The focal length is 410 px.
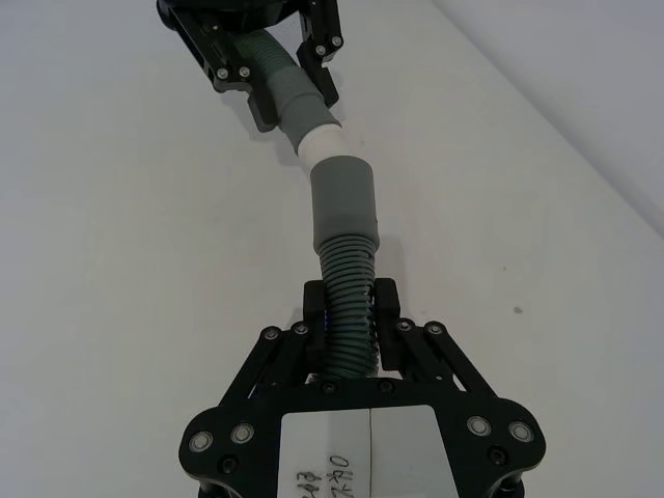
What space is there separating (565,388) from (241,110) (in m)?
0.313

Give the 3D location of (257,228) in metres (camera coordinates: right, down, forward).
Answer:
(-0.053, -0.014, 0.282)

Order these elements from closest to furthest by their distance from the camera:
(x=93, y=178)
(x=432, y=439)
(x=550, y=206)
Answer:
(x=432, y=439), (x=93, y=178), (x=550, y=206)

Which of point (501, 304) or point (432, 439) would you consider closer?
point (432, 439)

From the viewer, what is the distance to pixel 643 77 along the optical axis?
38.9cm

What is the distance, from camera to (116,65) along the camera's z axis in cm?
33.6

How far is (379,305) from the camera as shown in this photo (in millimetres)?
164

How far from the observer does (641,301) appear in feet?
1.050

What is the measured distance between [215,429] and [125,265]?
17.7 centimetres

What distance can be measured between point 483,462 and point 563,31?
1.617 ft

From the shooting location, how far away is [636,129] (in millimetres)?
409

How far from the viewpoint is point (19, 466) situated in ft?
0.606

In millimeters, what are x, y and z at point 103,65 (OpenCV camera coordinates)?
(-191, -152, 334)

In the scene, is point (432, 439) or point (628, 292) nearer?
point (432, 439)

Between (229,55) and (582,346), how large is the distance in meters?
0.290

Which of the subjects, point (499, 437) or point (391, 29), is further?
point (391, 29)

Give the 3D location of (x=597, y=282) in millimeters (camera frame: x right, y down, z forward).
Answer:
(209, 27, 321)

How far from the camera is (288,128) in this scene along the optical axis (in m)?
0.213

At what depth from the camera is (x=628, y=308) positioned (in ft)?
1.021

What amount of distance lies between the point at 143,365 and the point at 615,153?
48.4 cm

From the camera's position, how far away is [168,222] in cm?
27.2

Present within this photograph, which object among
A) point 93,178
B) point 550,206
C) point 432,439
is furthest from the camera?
point 550,206

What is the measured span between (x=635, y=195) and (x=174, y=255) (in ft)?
1.440
